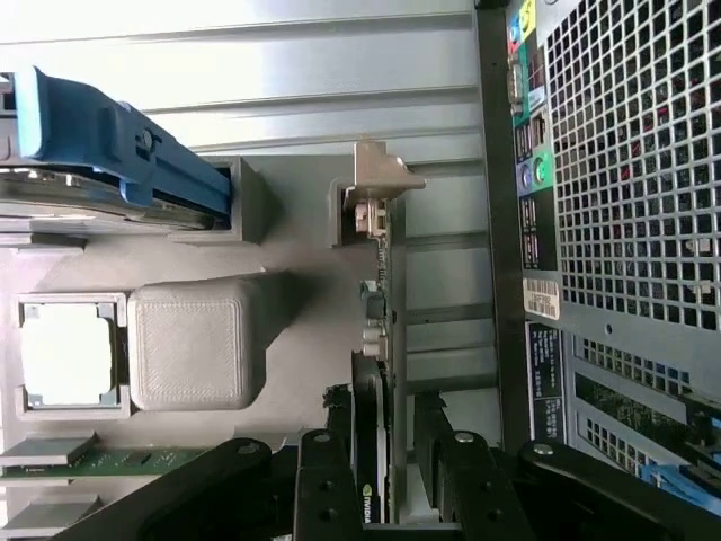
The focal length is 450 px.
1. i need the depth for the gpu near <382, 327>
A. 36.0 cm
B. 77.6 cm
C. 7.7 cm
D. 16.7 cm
D
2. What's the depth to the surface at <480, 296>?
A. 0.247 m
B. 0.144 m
A
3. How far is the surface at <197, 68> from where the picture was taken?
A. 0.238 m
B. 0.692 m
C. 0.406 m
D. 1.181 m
A
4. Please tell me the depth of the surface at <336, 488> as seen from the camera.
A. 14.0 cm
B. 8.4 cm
B
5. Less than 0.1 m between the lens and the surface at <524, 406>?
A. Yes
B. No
B
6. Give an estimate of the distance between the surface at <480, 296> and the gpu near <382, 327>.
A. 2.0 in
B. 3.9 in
B
